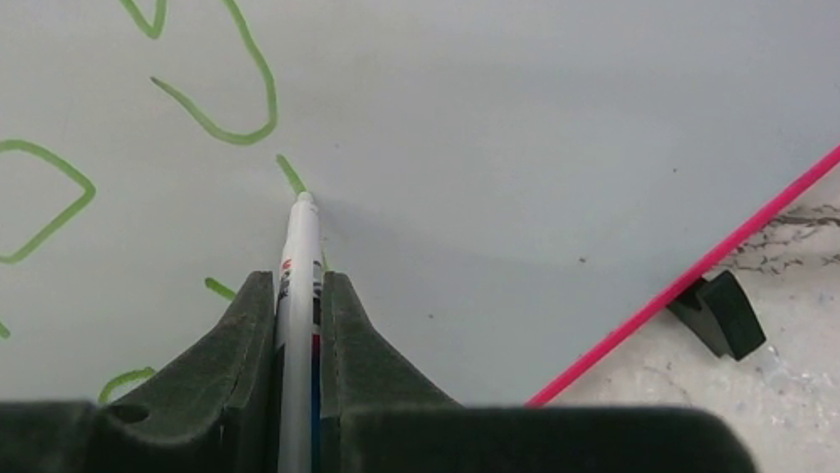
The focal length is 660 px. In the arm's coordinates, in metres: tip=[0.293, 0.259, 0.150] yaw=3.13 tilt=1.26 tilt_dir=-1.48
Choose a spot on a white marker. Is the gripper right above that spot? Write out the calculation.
White marker: at (302, 255)
Where the gripper would land: (304, 291)
Error right in the image: about -0.002 m
Error up in the image: about 0.010 m
Image right, in the arm's axes = (cos(yaw), sin(yaw)) = (cos(3.13), sin(3.13)) = (-1.000, 0.012)
Image up, in the arm's axes = (-sin(yaw), cos(yaw)) = (-0.012, -1.000)
Move = error right * image right + error up * image up = -0.002 * (-1.000, 0.012) + 0.010 * (-0.012, -1.000) = (0.002, -0.010) m
Target = tip + move = (0.293, 0.259) + (0.002, -0.010) = (0.295, 0.249) m
Length of the move = sqrt(0.002^2 + (-0.010)^2) = 0.010 m
Lined up (within 0.02 m)? 0.010 < 0.02, so yes
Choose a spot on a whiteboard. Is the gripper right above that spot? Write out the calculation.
Whiteboard: at (541, 36)
Where the gripper would land: (304, 291)
Error right in the image: about 0.060 m
Error up in the image: about 0.084 m
Image right, in the arm's axes = (cos(yaw), sin(yaw)) = (cos(3.13), sin(3.13)) = (-1.000, 0.012)
Image up, in the arm's axes = (-sin(yaw), cos(yaw)) = (-0.012, -1.000)
Move = error right * image right + error up * image up = 0.060 * (-1.000, 0.012) + 0.084 * (-0.012, -1.000) = (-0.061, -0.083) m
Target = tip + move = (0.293, 0.259) + (-0.061, -0.083) = (0.232, 0.176) m
Length of the move = sqrt((-0.061)^2 + (-0.083)^2) = 0.103 m
Lined up (within 0.02 m)? 0.103 >= 0.02, so no
